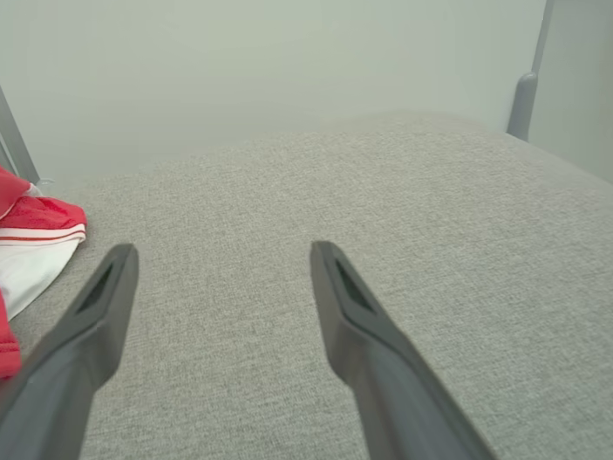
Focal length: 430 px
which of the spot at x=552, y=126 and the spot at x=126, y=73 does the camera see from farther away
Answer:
the spot at x=552, y=126
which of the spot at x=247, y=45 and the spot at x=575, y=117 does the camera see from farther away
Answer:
the spot at x=575, y=117
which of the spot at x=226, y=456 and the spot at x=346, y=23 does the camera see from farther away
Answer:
the spot at x=346, y=23
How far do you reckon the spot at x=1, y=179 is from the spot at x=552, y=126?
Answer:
roughly 1975 mm
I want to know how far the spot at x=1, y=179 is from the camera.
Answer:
roughly 238 mm
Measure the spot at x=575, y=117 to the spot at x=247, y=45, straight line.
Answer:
roughly 1651 mm
